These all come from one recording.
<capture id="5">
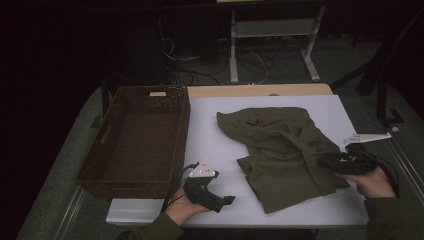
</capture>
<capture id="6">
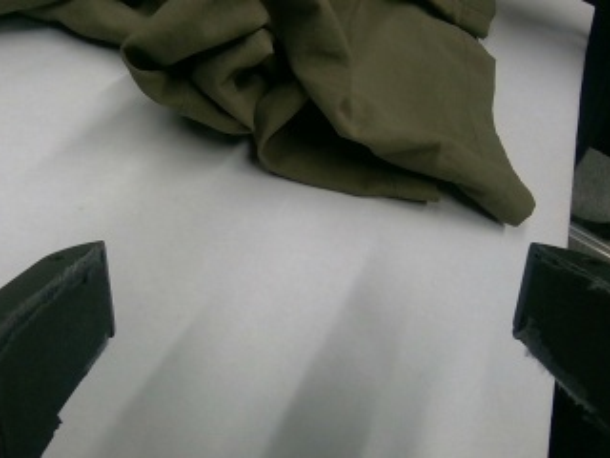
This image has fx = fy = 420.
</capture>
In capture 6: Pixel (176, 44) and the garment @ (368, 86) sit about 10.7 cm from each other.
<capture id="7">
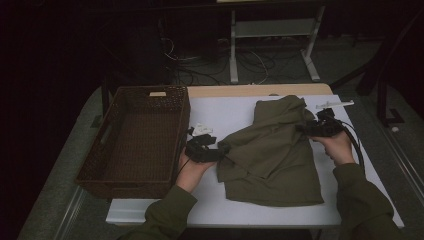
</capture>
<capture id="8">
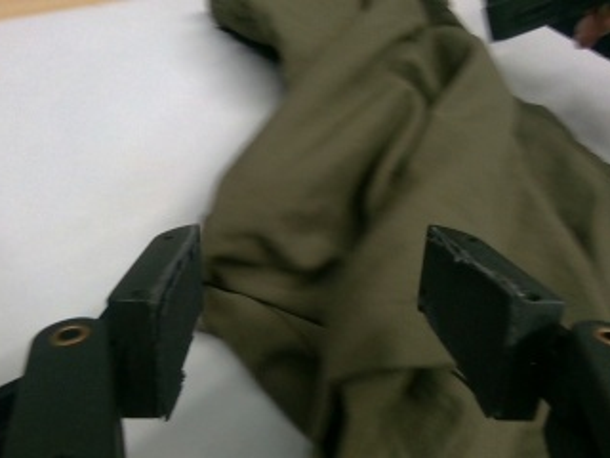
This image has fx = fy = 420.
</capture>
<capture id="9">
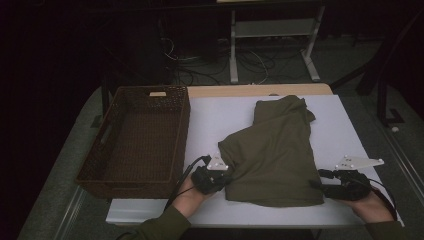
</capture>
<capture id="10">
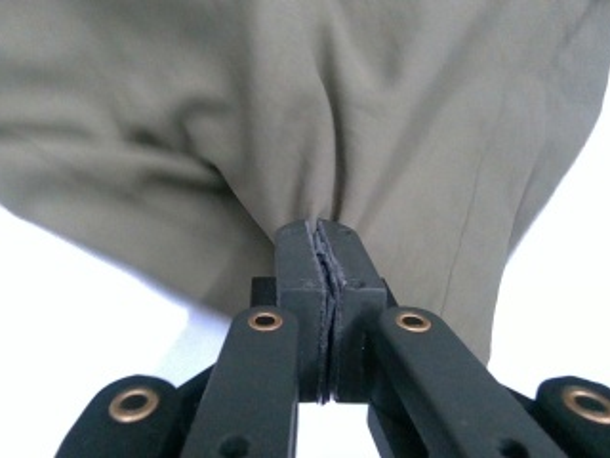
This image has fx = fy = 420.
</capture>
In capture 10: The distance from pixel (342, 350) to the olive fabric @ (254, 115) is 7.8 cm.
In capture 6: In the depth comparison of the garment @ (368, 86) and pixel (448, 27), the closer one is the garment @ (368, 86).
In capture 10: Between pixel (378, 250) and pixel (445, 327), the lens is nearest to pixel (445, 327).
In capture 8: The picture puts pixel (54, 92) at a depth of 23.6 cm.
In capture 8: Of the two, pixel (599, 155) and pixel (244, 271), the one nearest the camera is pixel (244, 271).
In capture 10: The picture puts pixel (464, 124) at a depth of 16.5 cm.
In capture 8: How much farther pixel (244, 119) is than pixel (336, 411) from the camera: 11.5 cm.
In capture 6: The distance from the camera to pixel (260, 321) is 13.8 cm.
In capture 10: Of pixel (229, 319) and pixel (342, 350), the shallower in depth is pixel (342, 350).
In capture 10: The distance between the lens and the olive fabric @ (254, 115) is 12.7 cm.
